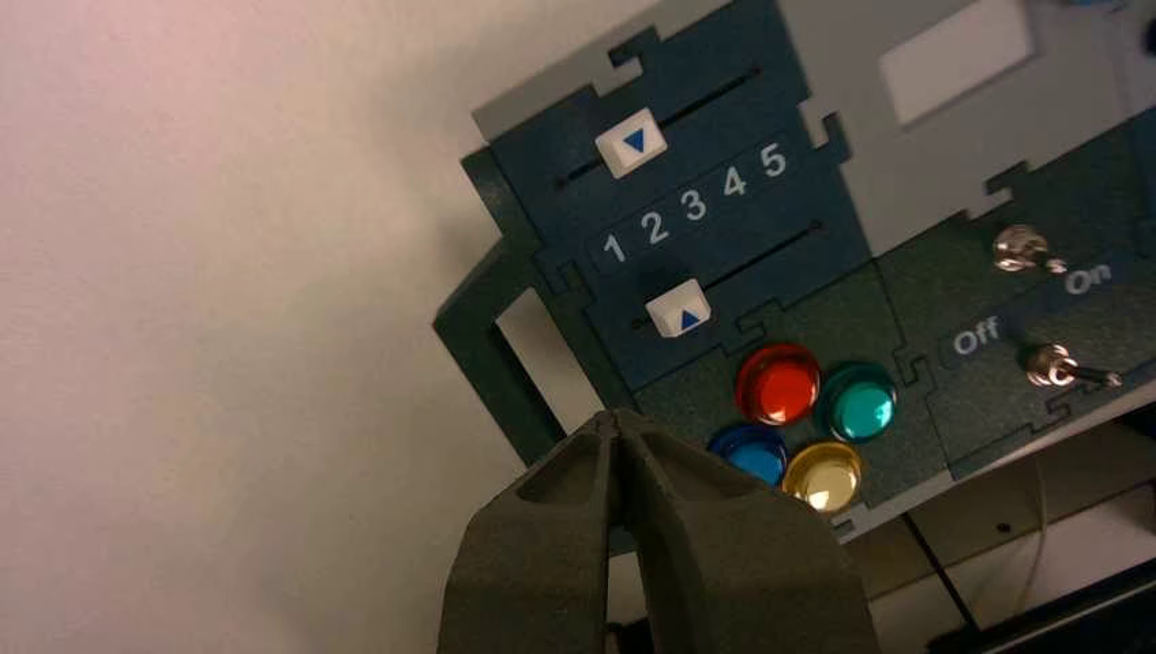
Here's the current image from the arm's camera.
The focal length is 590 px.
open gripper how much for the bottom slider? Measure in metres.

0.019 m

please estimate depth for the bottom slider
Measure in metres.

0.193 m

